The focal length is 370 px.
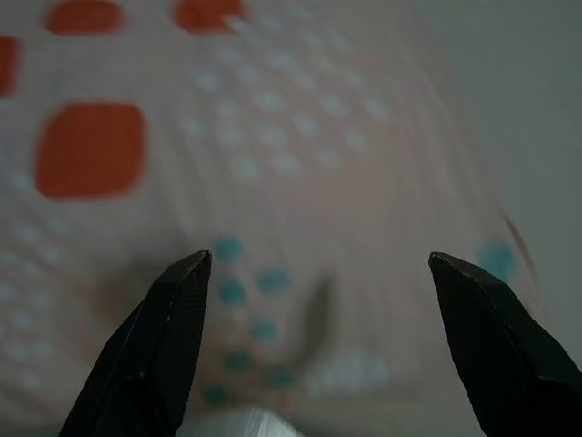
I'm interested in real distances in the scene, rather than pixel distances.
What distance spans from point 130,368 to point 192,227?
0.364 ft

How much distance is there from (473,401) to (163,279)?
0.258 feet

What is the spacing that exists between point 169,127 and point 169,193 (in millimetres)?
33

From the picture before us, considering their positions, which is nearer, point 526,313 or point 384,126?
point 526,313

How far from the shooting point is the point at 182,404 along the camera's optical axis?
8.3 cm

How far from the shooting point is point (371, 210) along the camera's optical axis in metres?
0.184

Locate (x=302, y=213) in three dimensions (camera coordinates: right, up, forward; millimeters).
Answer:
(6, -1, 181)

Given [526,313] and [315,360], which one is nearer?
[526,313]

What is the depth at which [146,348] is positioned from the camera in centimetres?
7.2

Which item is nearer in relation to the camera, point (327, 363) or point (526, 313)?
point (526, 313)

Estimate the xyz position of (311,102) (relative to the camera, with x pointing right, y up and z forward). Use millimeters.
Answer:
(11, 56, 189)

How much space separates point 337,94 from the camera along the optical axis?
0.633ft

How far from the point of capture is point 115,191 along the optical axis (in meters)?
0.175

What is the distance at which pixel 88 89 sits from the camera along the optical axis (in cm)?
18.3

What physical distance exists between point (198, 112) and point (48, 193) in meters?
0.080

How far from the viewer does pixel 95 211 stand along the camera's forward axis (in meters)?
0.174

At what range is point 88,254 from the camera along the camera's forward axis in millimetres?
175

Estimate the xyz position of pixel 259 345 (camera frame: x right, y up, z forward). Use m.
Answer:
(-0.016, -0.070, 0.194)

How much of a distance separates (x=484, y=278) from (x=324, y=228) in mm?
99

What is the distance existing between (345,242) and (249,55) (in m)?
0.109

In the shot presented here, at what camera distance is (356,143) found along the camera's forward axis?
18.7 centimetres
